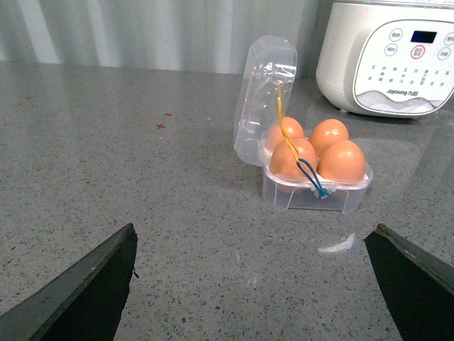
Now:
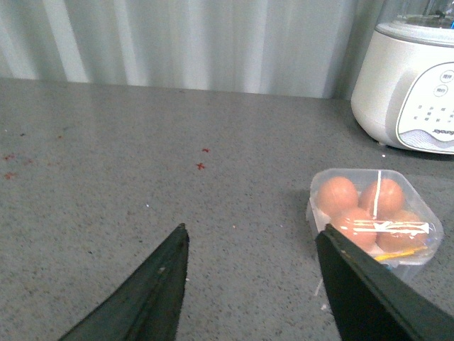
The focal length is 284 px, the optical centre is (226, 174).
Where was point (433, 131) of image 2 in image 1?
[387, 92]
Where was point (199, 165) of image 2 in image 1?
[159, 126]
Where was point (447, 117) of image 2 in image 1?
[399, 77]
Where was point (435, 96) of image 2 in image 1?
[386, 56]
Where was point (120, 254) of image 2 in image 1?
[64, 192]
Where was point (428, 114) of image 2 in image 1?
[382, 74]
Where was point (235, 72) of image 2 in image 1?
[206, 52]
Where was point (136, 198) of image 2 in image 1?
[90, 150]
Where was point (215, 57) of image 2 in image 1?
[185, 37]
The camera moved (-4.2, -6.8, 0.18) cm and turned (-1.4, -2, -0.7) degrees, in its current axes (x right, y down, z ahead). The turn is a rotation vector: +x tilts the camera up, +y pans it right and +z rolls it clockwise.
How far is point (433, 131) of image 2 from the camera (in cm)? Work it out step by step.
In image 1: (387, 92)
Lens distortion: small
With the camera's turn undone = (387, 92) rotated by (1.4, 2, 0.7) degrees = (403, 85)
Parallax in y = 85 - 131 = -46 px
Pixels from centre = 85 - 174 = -89 px
Depth = (focal length * move down - pixels from centre * move ahead) / parallax = (284 * (-6.8) - (-89) * 0.18) / (-46) = (-1931.2 - (-16.02)) / (-46) = -1915.18 / (-46) = 41.6 cm
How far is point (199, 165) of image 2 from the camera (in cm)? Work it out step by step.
In image 1: (159, 126)
Lens distortion: small
With the camera's turn undone = (159, 126) rotated by (1.4, 2, 0.7) degrees = (170, 118)
Parallax in y = 118 - 165 = -47 px
Pixels from centre = 118 - 174 = -56 px
Depth = (focal length * move down - pixels from centre * move ahead) / parallax = (284 * (-6.8) - (-56) * 0.18) / (-47) = (-1931.2 - (-10.08)) / (-47) = -1921.12 / (-47) = 40.9 cm
